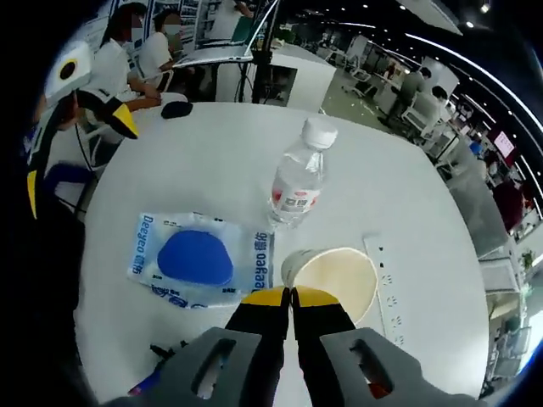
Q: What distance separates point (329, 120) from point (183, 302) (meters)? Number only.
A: 0.620
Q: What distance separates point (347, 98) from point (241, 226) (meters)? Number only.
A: 3.643
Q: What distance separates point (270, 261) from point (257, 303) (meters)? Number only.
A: 0.145
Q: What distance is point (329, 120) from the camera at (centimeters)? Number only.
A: 54.8
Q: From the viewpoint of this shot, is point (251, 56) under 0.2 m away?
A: Nope.
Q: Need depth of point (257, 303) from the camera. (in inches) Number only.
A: 3.4
